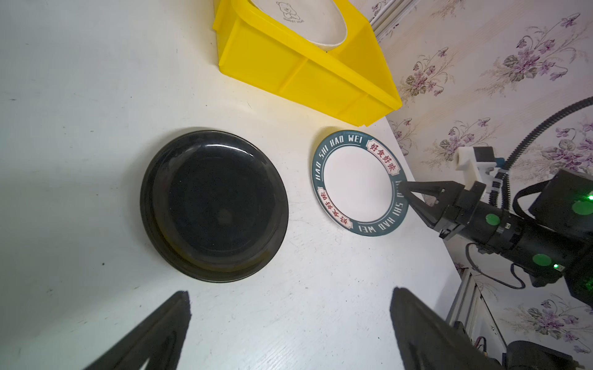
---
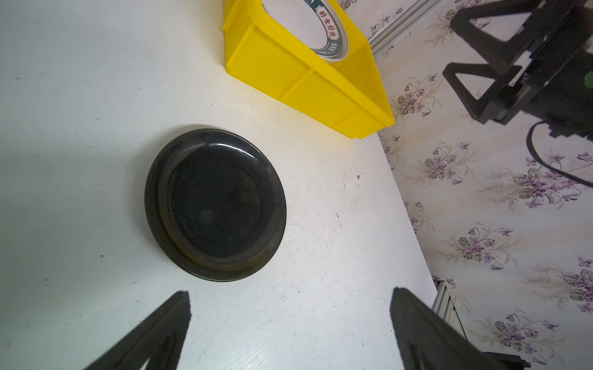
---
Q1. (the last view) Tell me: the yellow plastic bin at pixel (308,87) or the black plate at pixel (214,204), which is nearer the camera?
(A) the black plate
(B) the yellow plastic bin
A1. A

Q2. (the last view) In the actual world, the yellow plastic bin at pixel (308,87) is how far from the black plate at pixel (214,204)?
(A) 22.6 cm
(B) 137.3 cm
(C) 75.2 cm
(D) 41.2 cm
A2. A

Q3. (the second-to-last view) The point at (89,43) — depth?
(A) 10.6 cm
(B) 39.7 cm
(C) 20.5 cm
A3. C

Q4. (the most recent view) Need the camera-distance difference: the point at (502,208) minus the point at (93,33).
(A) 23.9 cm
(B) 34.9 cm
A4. B

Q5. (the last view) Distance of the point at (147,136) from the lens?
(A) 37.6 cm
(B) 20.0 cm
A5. B

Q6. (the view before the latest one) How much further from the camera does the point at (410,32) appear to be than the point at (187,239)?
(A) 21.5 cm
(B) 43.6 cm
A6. B

